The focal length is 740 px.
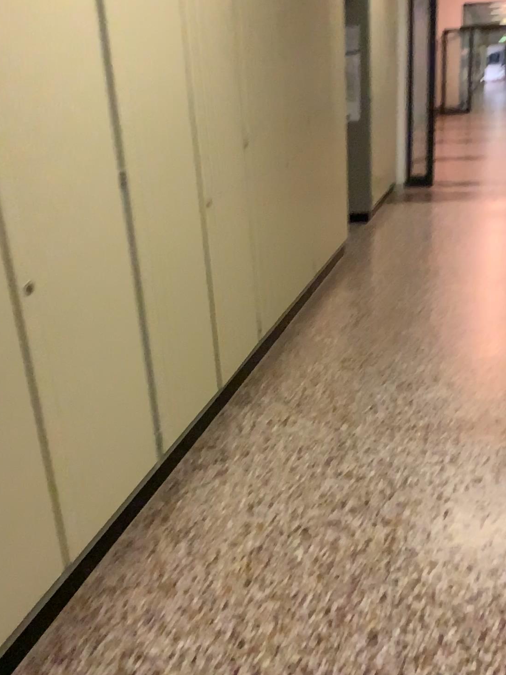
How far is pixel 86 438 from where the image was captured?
7.20 ft

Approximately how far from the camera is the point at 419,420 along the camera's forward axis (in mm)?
3206

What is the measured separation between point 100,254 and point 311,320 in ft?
8.40

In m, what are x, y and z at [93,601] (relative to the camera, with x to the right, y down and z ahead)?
(-0.47, 0.78, 2.18)

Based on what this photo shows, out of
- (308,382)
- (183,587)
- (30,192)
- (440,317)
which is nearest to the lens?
(30,192)

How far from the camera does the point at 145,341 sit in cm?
256

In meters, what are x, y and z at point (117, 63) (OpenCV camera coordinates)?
(-0.41, -0.83, 2.28)

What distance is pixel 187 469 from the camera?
2878 millimetres

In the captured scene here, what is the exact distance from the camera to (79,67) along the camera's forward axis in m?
2.10

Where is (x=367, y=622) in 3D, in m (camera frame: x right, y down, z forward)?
(0.32, 0.79, 2.02)

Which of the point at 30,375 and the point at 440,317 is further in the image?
the point at 440,317

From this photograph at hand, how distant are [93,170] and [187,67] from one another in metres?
0.81

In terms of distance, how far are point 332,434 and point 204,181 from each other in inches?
46.6

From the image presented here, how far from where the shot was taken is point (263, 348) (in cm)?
415

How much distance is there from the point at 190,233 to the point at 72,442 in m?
1.11

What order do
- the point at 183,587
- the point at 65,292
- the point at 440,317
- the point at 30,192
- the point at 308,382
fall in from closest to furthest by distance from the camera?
the point at 30,192 → the point at 65,292 → the point at 183,587 → the point at 308,382 → the point at 440,317

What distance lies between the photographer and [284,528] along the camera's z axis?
2.47m

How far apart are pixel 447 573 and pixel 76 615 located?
110 cm

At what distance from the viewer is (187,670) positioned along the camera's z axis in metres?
1.90

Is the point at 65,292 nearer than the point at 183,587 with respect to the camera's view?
Yes

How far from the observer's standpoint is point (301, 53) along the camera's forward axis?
14.4 ft

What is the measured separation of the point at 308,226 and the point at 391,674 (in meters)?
3.36

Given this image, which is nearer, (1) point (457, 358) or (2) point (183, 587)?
(2) point (183, 587)
